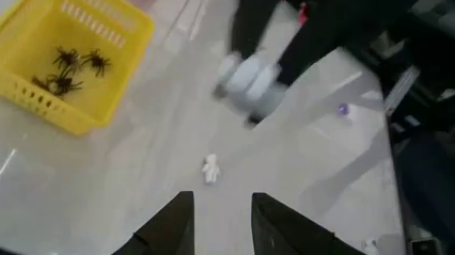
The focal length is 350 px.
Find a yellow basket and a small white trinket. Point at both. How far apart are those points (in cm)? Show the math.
Yellow basket: pixel (69, 15), depth ≈ 37.3 cm
Small white trinket: pixel (209, 169), depth ≈ 39.8 cm
Offset across the image ≈ 22.7 cm
Depth offset = 39.8 - 37.3 = 2.5 cm
Distance = sqrt(offset across the image^2 + depth offset^2) = sqrt(22.7^2 + 2.5^2) = 22.8 cm
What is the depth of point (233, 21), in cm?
12.1
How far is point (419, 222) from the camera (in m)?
1.475
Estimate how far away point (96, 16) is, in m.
0.372
